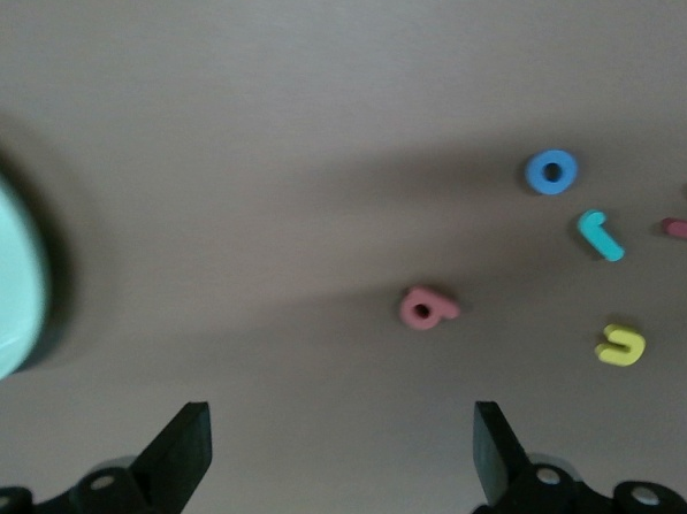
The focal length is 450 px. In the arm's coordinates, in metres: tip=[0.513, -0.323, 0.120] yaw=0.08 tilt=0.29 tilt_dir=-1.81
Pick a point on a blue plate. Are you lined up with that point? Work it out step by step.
Blue plate: at (18, 335)
Spot straight below the gripper: (372, 273)
Offset right in the picture ≈ -0.235 m
Offset up in the picture ≈ -0.039 m
Picture right, in the arm's axes = (cos(yaw), sin(yaw)) = (cos(0.08), sin(0.08)) = (0.997, 0.080)
Picture up, in the arm's axes = (-sin(yaw), cos(yaw)) = (-0.080, 0.997)
Move = offset right * picture right + offset up * picture up = -0.235 * (0.997, 0.080) + (-0.039) * (-0.080, 0.997) = (-0.231, -0.058) m
Target = tip + move = (0.513, -0.323) + (-0.231, -0.058) = (0.282, -0.381) m
Length of the move = sqrt((-0.231)^2 + (-0.058)^2) = 0.238 m
Lined up (within 0.02 m)? 0.238 >= 0.02, so no
